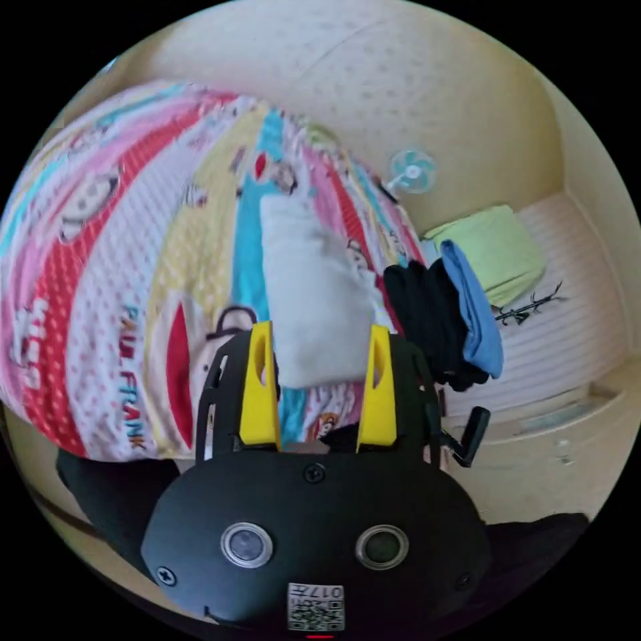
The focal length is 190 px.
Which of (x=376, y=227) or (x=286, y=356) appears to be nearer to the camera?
(x=286, y=356)

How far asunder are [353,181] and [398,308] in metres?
0.74

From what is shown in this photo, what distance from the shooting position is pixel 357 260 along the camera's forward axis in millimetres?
463

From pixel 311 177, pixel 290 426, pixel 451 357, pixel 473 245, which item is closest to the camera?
pixel 290 426

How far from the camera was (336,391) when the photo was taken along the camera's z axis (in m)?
0.26

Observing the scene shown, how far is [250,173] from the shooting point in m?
0.33

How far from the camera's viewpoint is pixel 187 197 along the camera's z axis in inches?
8.18

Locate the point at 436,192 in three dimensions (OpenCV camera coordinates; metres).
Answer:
(0.995, -1.180, 1.217)

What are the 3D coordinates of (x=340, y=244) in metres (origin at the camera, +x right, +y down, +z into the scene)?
(0.045, -0.204, 0.438)

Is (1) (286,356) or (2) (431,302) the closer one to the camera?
(1) (286,356)

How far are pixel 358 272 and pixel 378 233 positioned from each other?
0.31 metres

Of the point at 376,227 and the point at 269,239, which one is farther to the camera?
the point at 376,227

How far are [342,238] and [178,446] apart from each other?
527 mm

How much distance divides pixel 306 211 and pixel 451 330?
1.339 ft

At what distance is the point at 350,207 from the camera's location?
574 millimetres

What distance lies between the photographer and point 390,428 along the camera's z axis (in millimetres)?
65

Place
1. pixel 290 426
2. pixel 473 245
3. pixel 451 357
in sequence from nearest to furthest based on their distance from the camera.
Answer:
pixel 290 426 → pixel 451 357 → pixel 473 245

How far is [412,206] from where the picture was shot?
1374 millimetres

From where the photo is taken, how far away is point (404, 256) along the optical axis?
737 millimetres

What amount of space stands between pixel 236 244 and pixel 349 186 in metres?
0.69

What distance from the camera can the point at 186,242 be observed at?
19.3 cm

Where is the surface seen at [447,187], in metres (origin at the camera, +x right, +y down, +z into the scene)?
(1.086, -1.217, 1.155)

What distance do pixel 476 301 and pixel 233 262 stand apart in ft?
1.23
